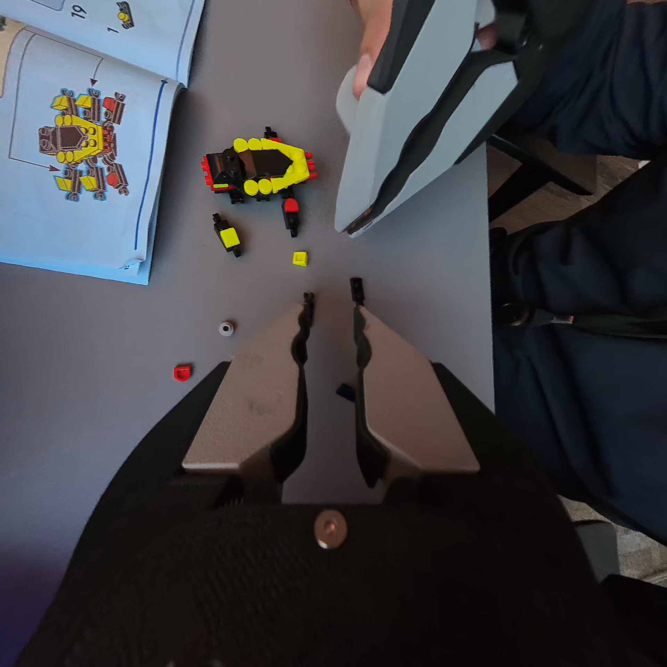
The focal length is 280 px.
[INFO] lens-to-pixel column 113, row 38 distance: 159 millimetres
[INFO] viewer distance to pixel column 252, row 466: 64 millimetres
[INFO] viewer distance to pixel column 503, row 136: 348 millimetres
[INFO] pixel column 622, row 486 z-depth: 233 millimetres
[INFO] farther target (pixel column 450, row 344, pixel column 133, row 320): Pixel column 450, row 344
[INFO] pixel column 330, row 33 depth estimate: 222 millimetres
